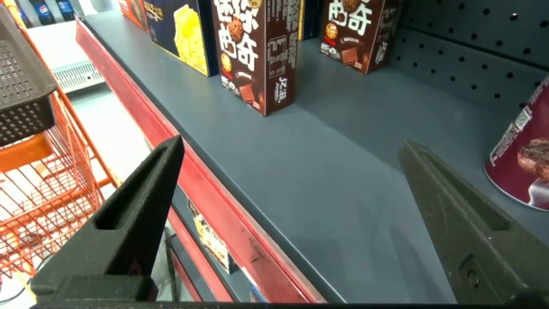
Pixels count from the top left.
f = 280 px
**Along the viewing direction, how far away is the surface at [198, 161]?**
11.6 inches.

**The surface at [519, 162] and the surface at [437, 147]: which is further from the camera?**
The surface at [437, 147].

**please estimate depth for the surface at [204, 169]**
11.3 inches.

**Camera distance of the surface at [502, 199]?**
9.5 inches.

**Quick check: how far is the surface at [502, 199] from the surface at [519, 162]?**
1.4 inches.

